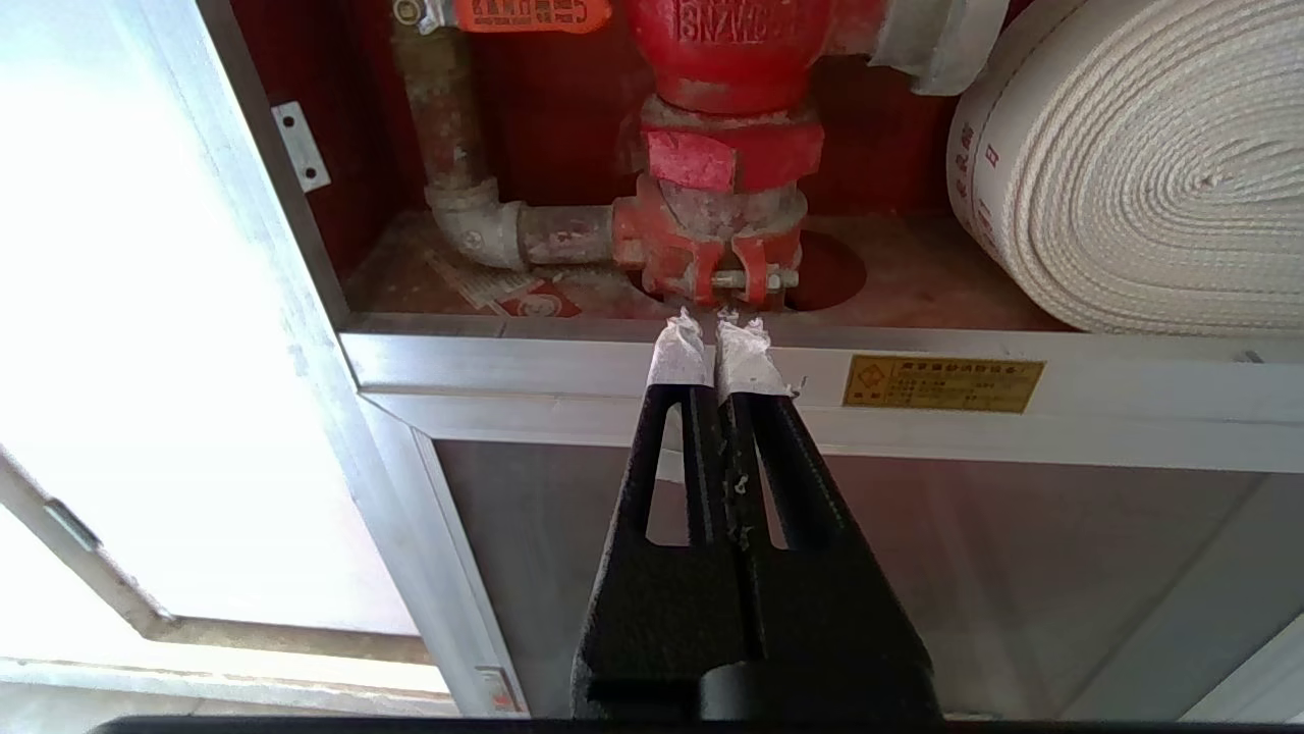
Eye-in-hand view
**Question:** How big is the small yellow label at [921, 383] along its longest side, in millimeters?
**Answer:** 93 mm.

